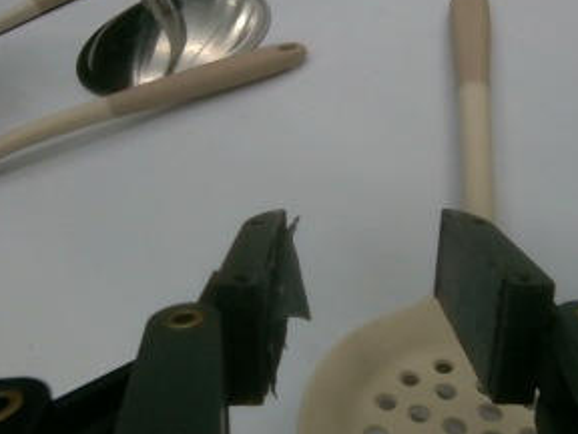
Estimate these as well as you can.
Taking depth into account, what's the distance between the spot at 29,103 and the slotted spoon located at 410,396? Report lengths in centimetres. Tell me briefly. It comes to 32.5 cm.
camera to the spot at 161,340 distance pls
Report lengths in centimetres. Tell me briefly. Its depth is about 6.5 cm.
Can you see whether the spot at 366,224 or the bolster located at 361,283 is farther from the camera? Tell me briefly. The camera can't see the bolster from here.
